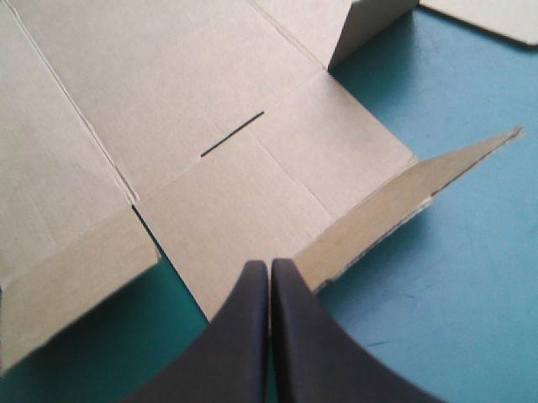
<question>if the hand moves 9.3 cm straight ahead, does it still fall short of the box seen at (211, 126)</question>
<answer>yes</answer>
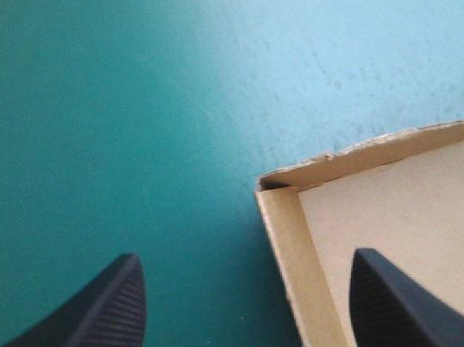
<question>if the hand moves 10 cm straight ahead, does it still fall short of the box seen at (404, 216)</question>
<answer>yes</answer>
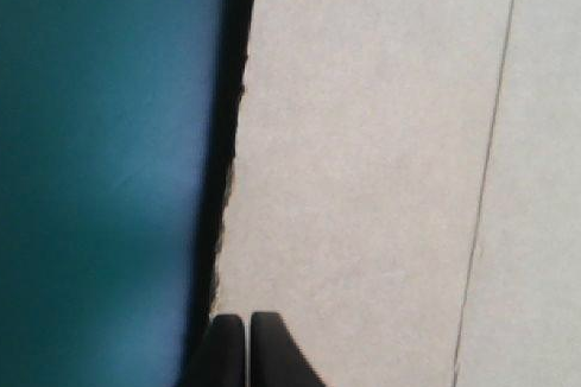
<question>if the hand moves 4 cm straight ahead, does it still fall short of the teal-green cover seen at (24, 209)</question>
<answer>yes</answer>
